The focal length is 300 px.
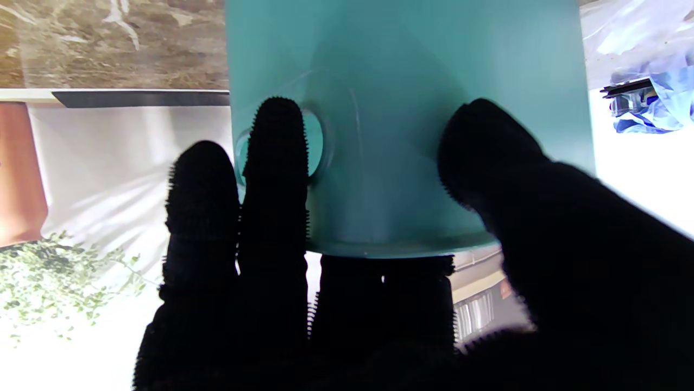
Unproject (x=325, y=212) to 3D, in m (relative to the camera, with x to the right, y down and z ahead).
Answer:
(-0.008, 0.006, 0.108)

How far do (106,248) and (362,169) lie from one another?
418 mm

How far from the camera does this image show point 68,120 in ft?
1.11

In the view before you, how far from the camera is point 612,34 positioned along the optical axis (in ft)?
1.11

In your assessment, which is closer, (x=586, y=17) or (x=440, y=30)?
(x=440, y=30)

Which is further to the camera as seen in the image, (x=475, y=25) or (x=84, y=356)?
(x=84, y=356)

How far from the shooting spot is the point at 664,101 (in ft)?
3.21

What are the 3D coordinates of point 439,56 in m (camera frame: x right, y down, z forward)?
(0.032, -0.048, 0.103)

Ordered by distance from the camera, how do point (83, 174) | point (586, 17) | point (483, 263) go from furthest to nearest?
point (483, 263) → point (83, 174) → point (586, 17)

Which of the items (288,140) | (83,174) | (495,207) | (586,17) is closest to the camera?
(495,207)

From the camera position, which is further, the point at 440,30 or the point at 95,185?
the point at 95,185

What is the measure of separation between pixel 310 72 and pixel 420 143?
4.8cm

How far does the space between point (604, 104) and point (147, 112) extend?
4.962 feet

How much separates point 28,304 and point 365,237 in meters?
0.46

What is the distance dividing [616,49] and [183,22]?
513 millimetres

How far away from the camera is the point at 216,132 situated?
43.4 cm

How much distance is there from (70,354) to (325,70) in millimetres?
480

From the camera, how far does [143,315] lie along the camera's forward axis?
393 millimetres

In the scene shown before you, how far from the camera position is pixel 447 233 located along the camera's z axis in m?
0.10

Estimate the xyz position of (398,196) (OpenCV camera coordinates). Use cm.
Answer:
(1.7, 0.0, 10.0)

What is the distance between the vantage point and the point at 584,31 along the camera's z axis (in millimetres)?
315

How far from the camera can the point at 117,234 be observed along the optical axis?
0.37m

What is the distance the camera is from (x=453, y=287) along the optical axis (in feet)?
2.25
